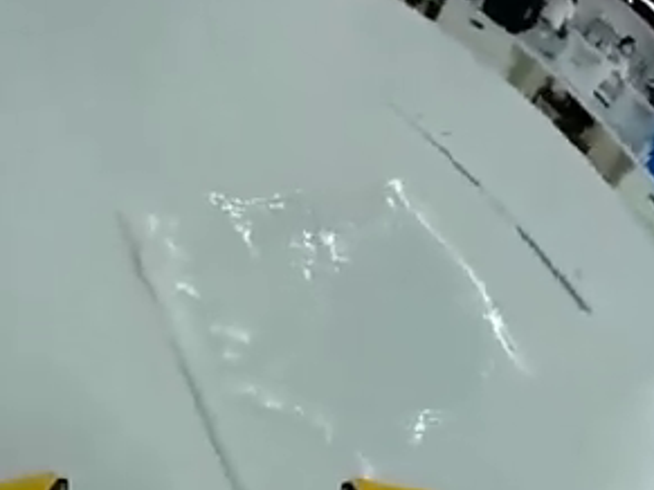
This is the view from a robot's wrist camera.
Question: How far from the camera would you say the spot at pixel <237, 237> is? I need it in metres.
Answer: 0.245 metres.

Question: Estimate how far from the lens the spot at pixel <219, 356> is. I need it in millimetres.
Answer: 193 millimetres.

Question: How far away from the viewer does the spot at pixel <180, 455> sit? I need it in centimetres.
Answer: 15.7 centimetres.

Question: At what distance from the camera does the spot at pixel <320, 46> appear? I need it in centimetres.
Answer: 51.6 centimetres.

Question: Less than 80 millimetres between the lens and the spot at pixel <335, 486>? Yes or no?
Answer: No.

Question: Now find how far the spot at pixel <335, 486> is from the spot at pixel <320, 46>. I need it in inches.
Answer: 18.4 inches.

